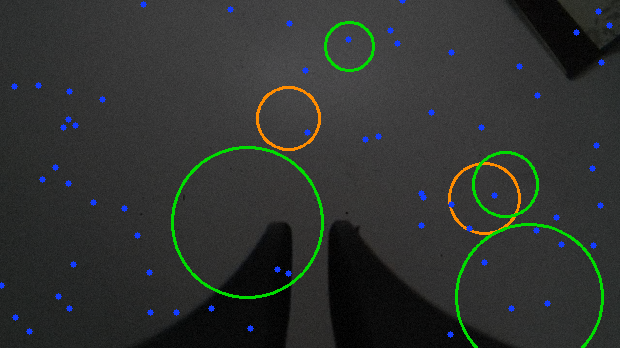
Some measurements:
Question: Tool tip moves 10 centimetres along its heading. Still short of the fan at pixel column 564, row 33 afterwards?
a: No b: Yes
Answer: b

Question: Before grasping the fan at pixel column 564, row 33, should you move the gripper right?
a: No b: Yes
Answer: b

